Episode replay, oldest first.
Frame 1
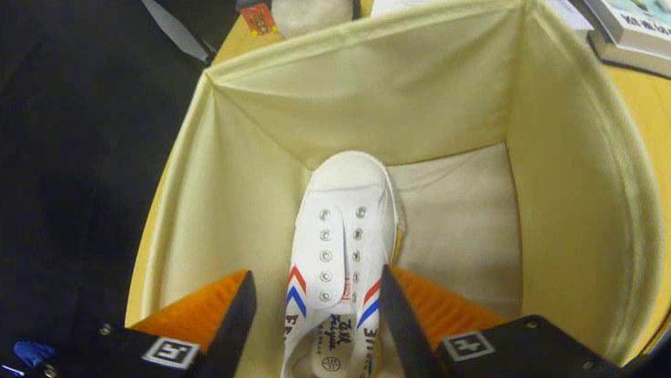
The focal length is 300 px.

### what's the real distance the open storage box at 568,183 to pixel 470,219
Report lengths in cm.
12.4 centimetres

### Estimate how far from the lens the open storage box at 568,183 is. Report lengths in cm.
11.8 centimetres

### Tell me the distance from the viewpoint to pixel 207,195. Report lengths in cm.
15.5 centimetres

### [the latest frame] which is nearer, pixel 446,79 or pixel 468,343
pixel 468,343

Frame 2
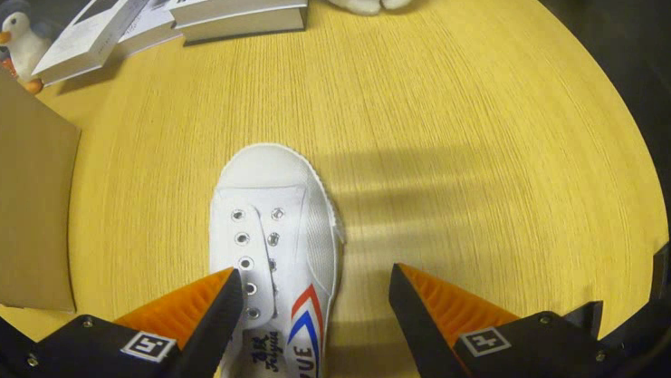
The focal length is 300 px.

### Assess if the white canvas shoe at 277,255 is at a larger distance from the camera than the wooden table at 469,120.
no

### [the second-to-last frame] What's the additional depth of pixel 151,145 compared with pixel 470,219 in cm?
46.4 centimetres

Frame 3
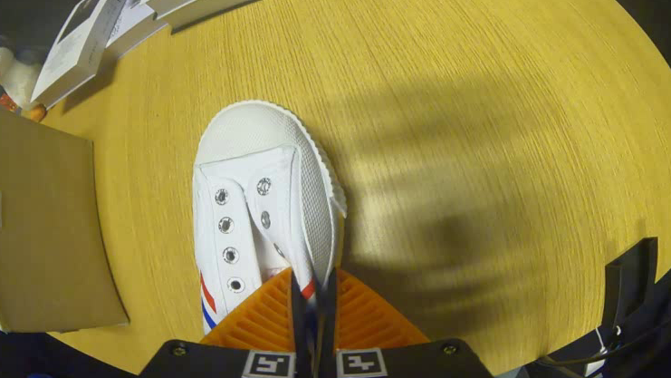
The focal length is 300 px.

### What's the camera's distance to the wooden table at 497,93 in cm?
19.1 centimetres

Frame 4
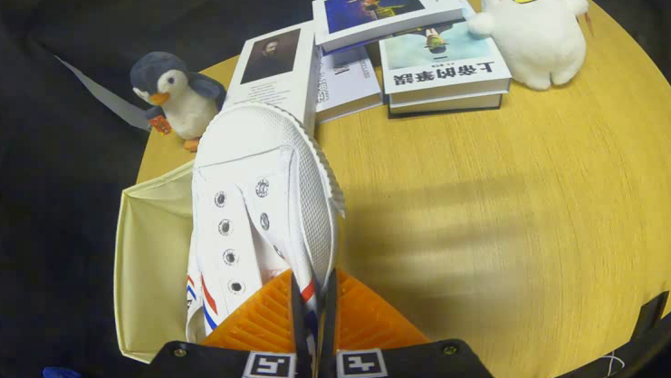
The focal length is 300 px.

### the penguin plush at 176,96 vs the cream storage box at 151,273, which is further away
the penguin plush

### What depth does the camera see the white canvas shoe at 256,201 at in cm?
14.0 centimetres

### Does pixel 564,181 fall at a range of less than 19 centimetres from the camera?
no

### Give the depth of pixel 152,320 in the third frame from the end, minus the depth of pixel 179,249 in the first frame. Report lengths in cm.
-4.3 centimetres

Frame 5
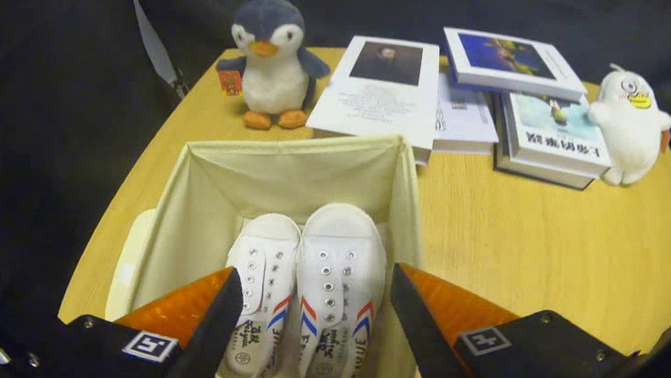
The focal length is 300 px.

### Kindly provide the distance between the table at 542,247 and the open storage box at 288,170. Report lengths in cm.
34.7 centimetres

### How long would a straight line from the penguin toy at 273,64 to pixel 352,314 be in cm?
38.0 centimetres

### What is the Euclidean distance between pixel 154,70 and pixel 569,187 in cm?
116.9 centimetres

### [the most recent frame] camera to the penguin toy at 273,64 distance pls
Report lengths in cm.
38.8 centimetres

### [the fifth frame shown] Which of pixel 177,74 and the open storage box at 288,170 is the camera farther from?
pixel 177,74

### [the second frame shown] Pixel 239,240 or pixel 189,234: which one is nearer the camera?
pixel 239,240

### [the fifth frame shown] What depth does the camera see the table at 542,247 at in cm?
32.3 centimetres

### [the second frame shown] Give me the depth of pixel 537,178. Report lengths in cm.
21.9 centimetres

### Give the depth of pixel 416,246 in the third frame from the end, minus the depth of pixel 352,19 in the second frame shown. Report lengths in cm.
-10.1 centimetres

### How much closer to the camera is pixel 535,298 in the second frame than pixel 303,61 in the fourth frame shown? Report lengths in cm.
26.3 centimetres

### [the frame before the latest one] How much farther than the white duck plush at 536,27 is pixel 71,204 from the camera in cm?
40.6 centimetres

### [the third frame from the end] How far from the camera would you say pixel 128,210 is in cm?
26.8 centimetres

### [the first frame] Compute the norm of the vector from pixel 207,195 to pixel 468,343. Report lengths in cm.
14.8 centimetres

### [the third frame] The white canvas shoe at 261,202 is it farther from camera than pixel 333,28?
no

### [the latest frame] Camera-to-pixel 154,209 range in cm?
42.9 centimetres

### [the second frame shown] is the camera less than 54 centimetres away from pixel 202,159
yes

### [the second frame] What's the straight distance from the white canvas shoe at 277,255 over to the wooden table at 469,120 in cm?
20.5 centimetres

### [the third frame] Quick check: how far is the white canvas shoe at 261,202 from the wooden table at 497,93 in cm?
19.0 centimetres

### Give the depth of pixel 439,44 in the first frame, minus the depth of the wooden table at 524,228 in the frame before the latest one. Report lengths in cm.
-17.1 centimetres

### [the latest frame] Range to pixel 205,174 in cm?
28.1 centimetres

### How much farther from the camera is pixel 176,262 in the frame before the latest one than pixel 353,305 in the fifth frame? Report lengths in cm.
15.1 centimetres

